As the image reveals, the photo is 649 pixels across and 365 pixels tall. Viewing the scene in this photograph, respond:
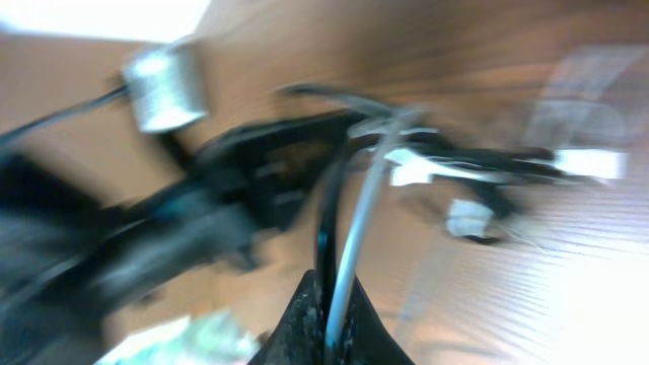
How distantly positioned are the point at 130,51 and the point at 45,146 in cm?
31.8

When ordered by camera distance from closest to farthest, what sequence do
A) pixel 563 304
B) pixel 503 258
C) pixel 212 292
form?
1. pixel 563 304
2. pixel 503 258
3. pixel 212 292

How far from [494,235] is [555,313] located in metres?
0.06

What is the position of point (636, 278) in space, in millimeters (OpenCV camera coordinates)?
(171, 53, 178)

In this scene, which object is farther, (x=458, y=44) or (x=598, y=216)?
(x=458, y=44)

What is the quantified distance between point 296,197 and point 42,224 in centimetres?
13.1

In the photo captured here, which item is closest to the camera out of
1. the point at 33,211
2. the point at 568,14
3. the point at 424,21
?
the point at 33,211

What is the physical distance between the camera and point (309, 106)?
1.417 feet

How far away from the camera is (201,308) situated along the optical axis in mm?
1010

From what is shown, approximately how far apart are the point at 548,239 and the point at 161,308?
1016mm

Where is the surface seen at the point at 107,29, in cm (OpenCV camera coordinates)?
(-54.0, -38.3, 82.4)

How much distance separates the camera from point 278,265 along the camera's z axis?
1.971ft

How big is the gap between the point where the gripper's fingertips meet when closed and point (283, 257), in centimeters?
49.7

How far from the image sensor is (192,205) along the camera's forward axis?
0.18 metres

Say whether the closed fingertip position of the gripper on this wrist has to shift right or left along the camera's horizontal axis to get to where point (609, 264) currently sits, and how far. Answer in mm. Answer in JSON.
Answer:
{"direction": "right", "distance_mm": 165}

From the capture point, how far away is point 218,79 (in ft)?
2.41

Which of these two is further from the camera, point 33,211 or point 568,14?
point 568,14

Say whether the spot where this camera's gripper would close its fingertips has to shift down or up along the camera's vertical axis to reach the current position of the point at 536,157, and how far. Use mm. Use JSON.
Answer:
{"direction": "up", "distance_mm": 50}

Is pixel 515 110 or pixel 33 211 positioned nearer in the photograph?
pixel 33 211

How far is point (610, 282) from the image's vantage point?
0.19 metres

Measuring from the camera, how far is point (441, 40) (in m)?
0.26

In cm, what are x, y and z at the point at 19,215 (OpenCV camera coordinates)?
(-14.6, 1.7, 15.8)

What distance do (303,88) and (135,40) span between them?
69.5 cm

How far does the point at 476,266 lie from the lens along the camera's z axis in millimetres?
259

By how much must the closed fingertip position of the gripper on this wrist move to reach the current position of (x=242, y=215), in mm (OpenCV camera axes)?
(-44, -15, 91)

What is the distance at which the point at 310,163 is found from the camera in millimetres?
202
